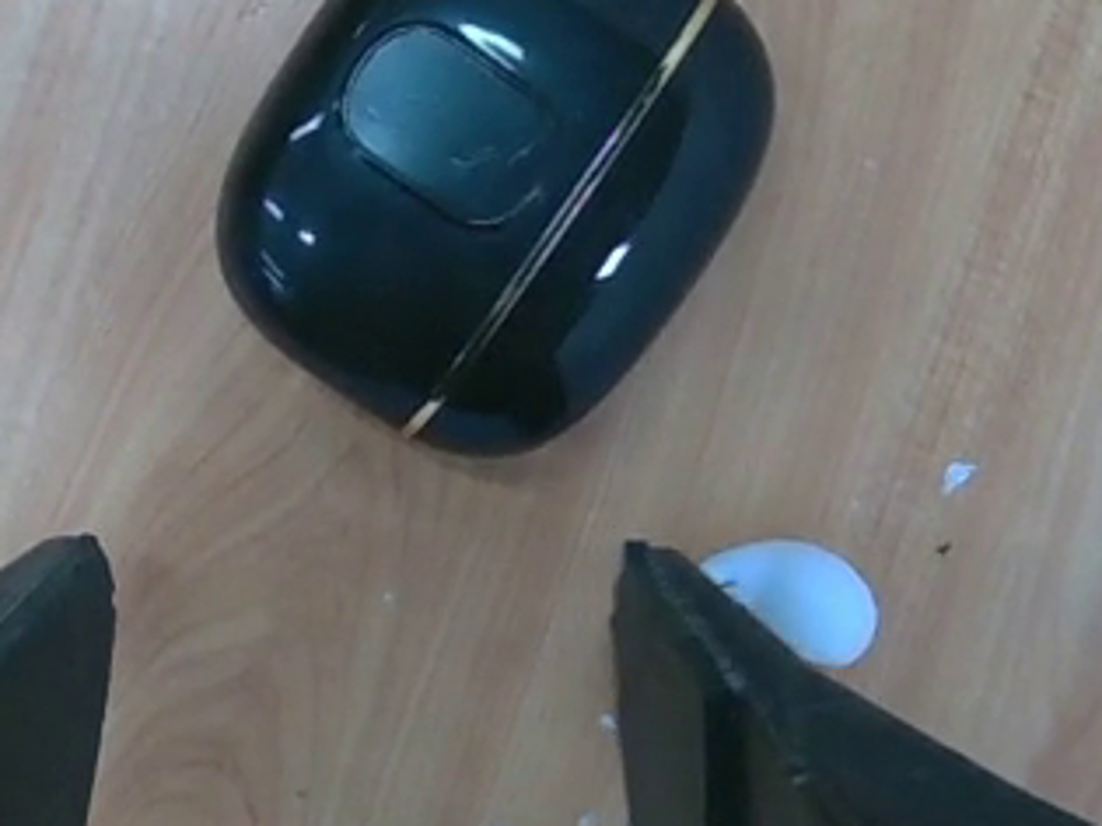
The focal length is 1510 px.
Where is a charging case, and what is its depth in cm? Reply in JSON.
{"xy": [502, 152], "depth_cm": 13.6}
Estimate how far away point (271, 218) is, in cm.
13.9
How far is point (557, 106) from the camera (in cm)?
13.6
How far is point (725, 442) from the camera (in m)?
0.165
